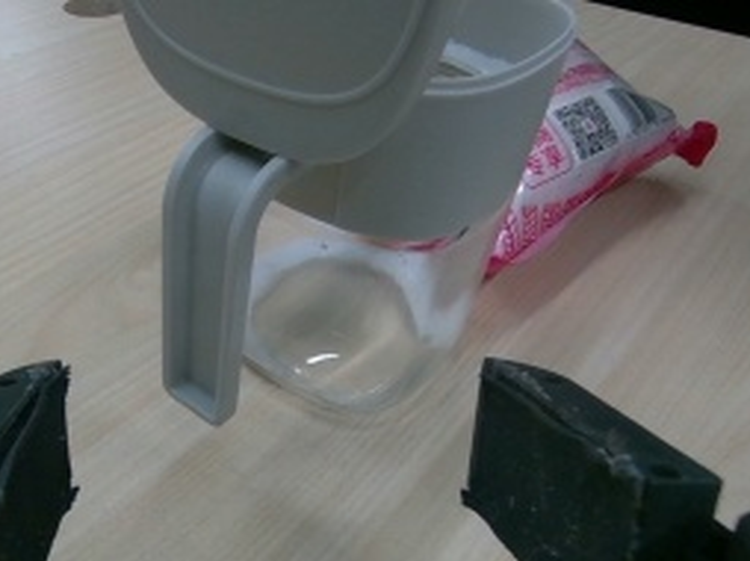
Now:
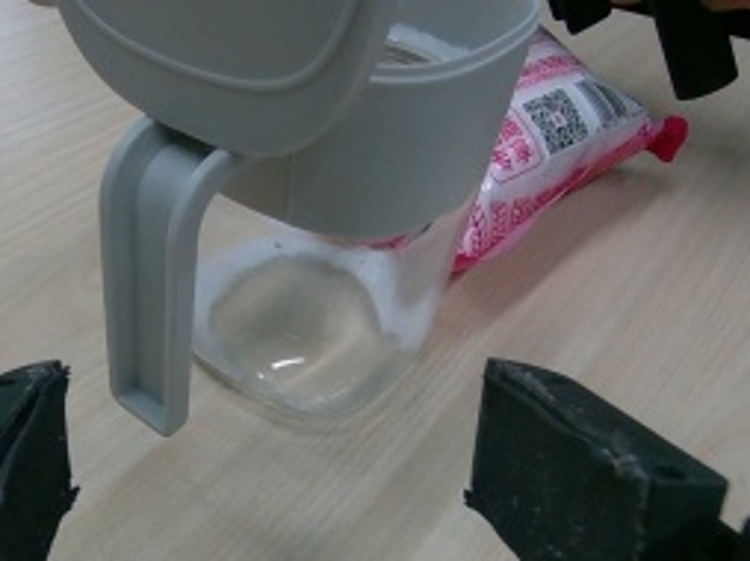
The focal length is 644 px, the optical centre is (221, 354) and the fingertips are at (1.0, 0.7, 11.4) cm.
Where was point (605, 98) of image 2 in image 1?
[635, 104]
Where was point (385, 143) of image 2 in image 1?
[431, 151]
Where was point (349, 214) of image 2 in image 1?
[395, 217]
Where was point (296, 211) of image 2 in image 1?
[343, 214]
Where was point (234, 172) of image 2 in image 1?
[290, 179]
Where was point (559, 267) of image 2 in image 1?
[589, 269]
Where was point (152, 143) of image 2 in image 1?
[211, 151]
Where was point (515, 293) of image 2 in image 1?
[545, 294]
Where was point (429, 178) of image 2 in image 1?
[471, 184]
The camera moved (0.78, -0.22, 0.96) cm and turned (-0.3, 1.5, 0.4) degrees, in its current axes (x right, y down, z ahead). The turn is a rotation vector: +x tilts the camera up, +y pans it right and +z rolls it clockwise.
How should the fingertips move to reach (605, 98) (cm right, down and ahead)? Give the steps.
In image 1: (635, 104)
Lens distortion: small
With the camera's turn undone = (635, 104) rotated by (0.3, -1.5, -0.4) degrees = (611, 101)
Disparity in x = 611 - 605 = 6 px, too small to triangulate
Depth by eye ~ 24.1 cm
Right of the camera ~ 14.6 cm
Down from the camera ~ -9.7 cm
From the fingertips = (right, down, depth) - fingertips = (14.6, -9.7, 24.1) - (1.0, 0.7, 11.4) = (13.6, -10.4, 12.7) cm
Is that point where the fingertips would close? no
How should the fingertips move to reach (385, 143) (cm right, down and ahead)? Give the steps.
In image 1: (431, 151)
Lens distortion: small
With the camera's turn undone = (431, 151) rotated by (0.3, -1.5, -0.4) degrees = (411, 148)
Disparity in x = 411 - 385 = 26 px
Pixels from centre = 411 - 221 = 190 px
Depth = (focal length * move right - pixels from centre * move ahead) / disparity = (644 * 0.78 - 190 * 0.96) / 26 = (502.32 - 182.4) / 26 = 319.92 / 26 = 12.3 cm
Right of the camera = (x - centre x) * depth / focal length = (385 - 221) * 12.3 / 644 = 3.1 cm
Down from the camera = (y - centre y) * depth / focal length = (143 - 354) * 12.3 / 644 = -4.0 cm
From the fingertips = (right, down, depth) - fingertips = (3.1, -4.0, 12.3) - (1.0, 0.7, 11.4) = (2.1, -4.7, 0.9) cm
Is that point where the fingertips would close? no
